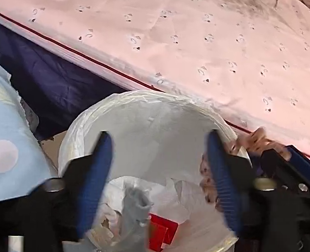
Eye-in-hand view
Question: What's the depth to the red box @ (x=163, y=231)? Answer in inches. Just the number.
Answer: 16.3

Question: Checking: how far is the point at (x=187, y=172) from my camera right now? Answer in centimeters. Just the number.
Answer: 48.6

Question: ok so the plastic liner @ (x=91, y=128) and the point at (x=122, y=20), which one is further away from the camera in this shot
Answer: point at (x=122, y=20)

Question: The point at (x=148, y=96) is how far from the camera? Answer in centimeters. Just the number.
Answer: 37.4

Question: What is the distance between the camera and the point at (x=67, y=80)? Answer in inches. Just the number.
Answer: 27.6

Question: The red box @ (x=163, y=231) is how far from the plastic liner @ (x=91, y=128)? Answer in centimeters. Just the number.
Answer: 21.9

